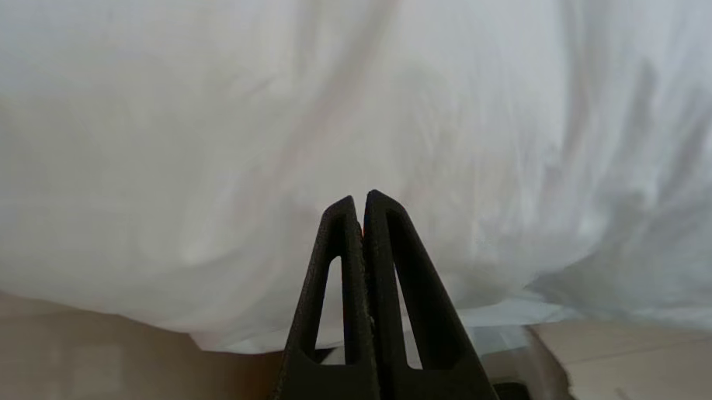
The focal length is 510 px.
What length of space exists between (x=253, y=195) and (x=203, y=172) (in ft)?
0.112

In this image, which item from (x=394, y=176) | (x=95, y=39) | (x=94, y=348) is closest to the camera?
(x=95, y=39)

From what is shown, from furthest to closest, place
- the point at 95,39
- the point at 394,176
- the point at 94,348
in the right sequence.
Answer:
the point at 94,348 → the point at 394,176 → the point at 95,39

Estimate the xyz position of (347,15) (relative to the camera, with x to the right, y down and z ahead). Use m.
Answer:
(-0.006, -0.109, 0.307)

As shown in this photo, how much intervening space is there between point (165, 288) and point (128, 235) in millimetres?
48

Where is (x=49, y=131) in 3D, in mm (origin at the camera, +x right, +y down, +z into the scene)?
(-161, -36, 254)

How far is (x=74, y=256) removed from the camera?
289 millimetres

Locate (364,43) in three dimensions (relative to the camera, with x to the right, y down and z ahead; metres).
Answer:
(0.005, -0.094, 0.311)

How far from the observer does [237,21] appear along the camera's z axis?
0.285m

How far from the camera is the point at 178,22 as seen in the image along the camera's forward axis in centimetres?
27.3

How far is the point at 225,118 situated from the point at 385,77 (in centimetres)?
10.1

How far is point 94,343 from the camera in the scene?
2.315 ft

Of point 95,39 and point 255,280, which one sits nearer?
point 95,39

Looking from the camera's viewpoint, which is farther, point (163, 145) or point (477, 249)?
point (477, 249)

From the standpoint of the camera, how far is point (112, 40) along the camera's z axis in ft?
0.850

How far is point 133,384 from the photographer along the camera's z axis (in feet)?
2.347

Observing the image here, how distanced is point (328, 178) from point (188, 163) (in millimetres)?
89

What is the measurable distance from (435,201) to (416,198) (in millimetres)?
14

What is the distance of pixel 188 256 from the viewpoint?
12.25 inches

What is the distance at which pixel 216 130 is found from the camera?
0.950 ft

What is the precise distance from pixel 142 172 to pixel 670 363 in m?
1.133

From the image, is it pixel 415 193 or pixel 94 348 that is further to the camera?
pixel 94 348

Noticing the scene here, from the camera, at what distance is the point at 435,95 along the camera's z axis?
0.328 metres
